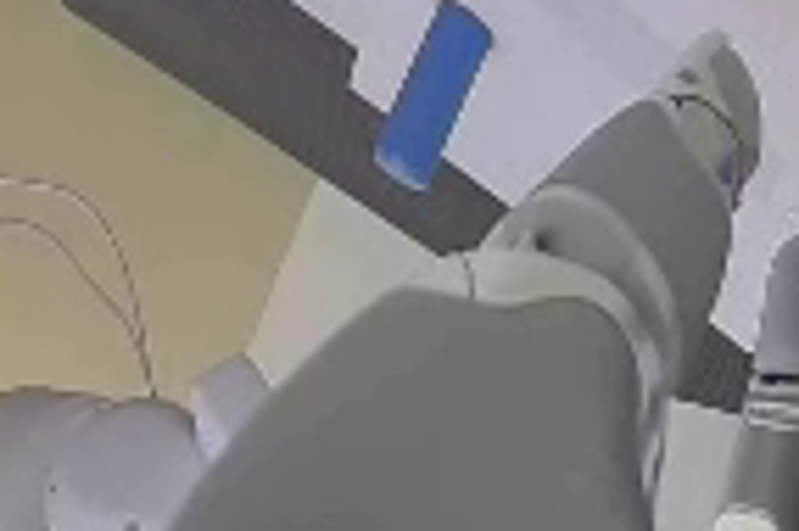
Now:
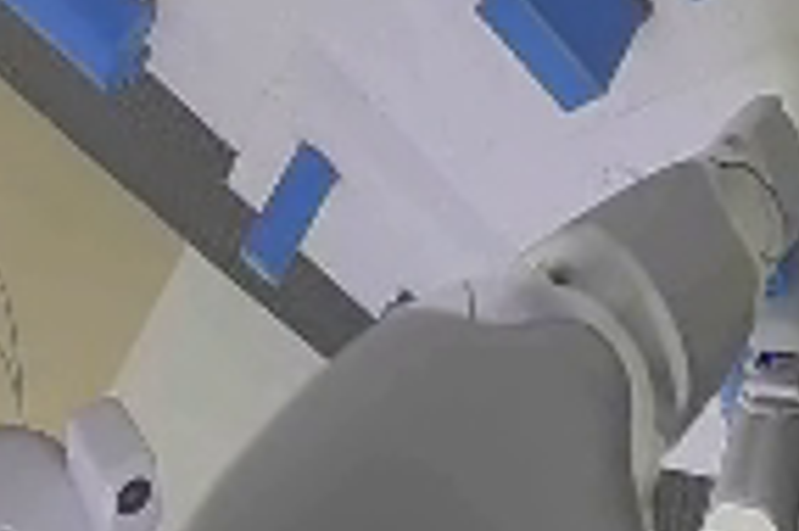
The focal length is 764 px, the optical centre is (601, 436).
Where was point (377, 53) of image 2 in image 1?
out of view
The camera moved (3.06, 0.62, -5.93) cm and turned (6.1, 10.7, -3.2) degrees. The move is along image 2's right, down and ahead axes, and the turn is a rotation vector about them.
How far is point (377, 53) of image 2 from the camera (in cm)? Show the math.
In image 1: out of view, so can't triangulate
Depth by eye ≈ 18.2 cm
